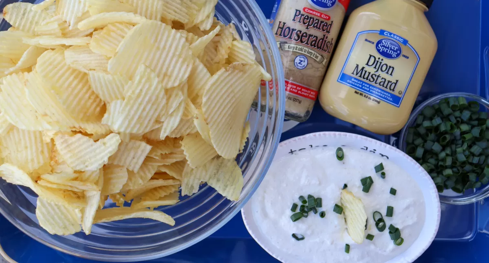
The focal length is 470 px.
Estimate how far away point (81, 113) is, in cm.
26.1
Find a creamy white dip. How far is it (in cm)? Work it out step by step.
Pixel: (328, 188)
Edges: (251, 201), (424, 211)
Size in the image = sqrt((424 - 251)^2 + (211 - 201)^2) = 173 px
Physical size ≈ 13.6 cm
Depth = focal length * physical size / size in the image = 470 * 13.6 / 173 = 36.9 cm
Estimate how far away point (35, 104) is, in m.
0.252
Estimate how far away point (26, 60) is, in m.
0.264
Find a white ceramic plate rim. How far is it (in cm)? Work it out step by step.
Pixel: (377, 143)
Edges: (248, 202), (439, 200)
Size in the image = sqrt((439 - 248)^2 + (202 - 200)^2) = 191 px
Physical size ≈ 15.2 cm
Depth = focal length * physical size / size in the image = 470 * 15.2 / 191 = 37.4 cm
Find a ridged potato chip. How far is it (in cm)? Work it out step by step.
Pixel: (230, 106)
Edges: (219, 154), (239, 63)
Size in the image = sqrt((239 - 219)^2 + (154 - 63)^2) = 93 px
Physical size ≈ 5.5 cm
Depth = focal length * physical size / size in the image = 470 * 5.5 / 93 = 27.8 cm
